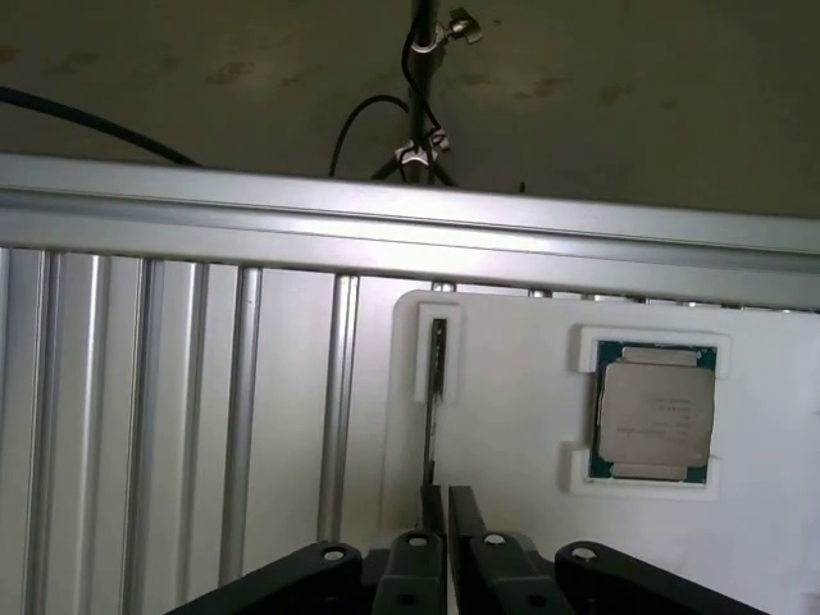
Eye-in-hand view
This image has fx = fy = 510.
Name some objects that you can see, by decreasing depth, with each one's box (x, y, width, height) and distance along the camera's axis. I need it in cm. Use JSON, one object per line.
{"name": "black metal stand", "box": [370, 0, 86, 187], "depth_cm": 40.0}
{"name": "white plastic tray", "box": [381, 292, 439, 322], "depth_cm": 20.0}
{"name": "computer processor chip", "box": [589, 342, 127, 141], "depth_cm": 18.8}

